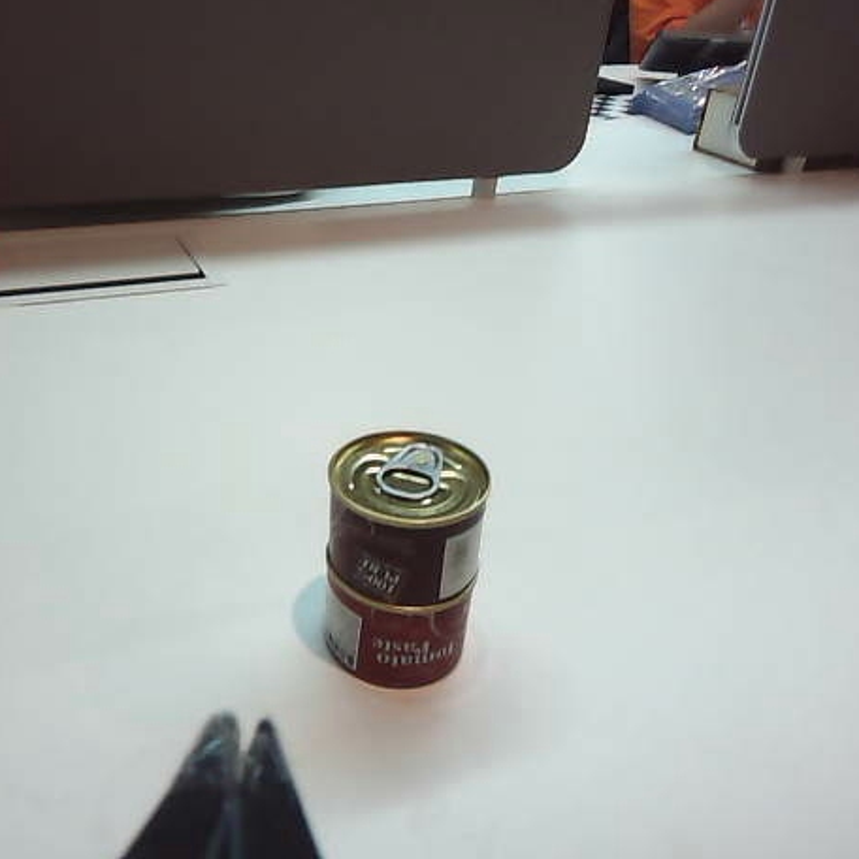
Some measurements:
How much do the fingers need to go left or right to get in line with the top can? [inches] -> 1.4 inches to the right
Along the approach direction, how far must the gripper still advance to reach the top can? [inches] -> 6.8 inches
